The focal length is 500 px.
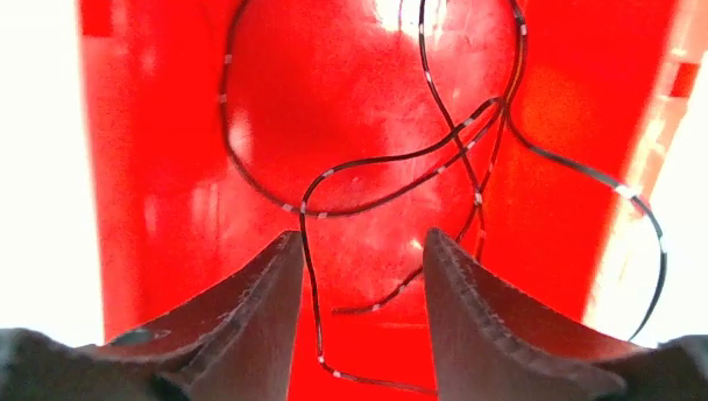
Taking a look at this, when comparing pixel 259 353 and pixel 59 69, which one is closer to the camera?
pixel 259 353

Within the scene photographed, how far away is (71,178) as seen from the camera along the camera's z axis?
0.614ft

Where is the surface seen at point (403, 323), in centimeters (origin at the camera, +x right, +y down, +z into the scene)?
(2.1, 5.3, 21.8)

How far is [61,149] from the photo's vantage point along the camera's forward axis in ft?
0.600

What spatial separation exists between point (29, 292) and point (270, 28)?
0.472 ft

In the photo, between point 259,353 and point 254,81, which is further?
point 254,81

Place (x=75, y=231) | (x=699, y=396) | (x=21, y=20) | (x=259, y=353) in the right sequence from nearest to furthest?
(x=699, y=396)
(x=259, y=353)
(x=21, y=20)
(x=75, y=231)

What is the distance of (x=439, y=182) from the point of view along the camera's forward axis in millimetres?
193

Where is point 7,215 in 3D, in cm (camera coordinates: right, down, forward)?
(-13.1, 0.5, 19.2)

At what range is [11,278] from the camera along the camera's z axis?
0.202 metres

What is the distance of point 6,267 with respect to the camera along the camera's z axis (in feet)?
0.658

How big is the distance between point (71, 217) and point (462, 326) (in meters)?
0.166

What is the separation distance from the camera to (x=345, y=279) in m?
0.207

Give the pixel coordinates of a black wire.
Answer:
(478, 113)

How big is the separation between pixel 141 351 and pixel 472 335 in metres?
0.048

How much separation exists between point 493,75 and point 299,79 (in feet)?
0.227

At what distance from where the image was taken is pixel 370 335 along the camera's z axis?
21.7cm

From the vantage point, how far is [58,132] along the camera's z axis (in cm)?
18.0
